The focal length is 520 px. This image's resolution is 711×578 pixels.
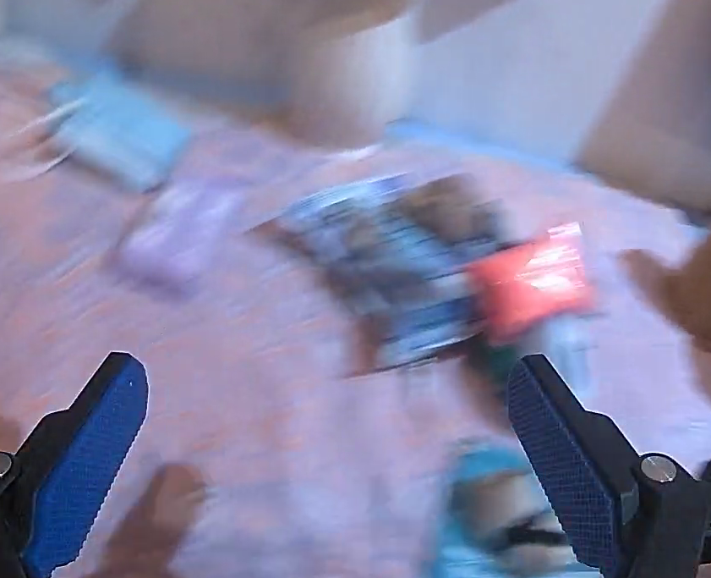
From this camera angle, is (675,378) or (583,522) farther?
(675,378)

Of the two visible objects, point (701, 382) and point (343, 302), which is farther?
point (701, 382)

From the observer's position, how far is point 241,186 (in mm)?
315

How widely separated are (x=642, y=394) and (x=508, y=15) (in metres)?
0.341

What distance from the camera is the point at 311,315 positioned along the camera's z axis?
0.883 ft

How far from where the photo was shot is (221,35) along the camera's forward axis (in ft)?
1.282

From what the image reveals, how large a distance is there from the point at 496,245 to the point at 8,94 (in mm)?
315

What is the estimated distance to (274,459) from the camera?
0.684 feet

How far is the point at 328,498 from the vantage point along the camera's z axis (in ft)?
0.673

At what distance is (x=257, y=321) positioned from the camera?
25.4cm

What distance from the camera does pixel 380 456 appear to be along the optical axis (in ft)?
0.748

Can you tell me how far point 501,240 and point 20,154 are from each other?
11.05 inches

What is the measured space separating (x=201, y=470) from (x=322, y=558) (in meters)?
0.059

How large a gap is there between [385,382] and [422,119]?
316mm

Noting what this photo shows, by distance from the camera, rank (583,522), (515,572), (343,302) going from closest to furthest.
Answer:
(583,522) → (515,572) → (343,302)

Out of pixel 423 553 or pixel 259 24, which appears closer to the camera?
pixel 423 553

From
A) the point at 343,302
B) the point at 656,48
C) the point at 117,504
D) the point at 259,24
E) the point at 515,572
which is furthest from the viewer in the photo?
the point at 656,48

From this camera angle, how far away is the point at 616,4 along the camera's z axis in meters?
0.411

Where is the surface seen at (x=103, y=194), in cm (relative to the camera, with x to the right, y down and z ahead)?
(-14.1, -5.0, 26.5)

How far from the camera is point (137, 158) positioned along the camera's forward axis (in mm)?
272

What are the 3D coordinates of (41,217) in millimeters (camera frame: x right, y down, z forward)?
(-164, -33, 235)

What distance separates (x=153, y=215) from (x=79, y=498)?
19.5 centimetres

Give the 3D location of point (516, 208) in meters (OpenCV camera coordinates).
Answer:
(0.134, -0.064, 0.415)
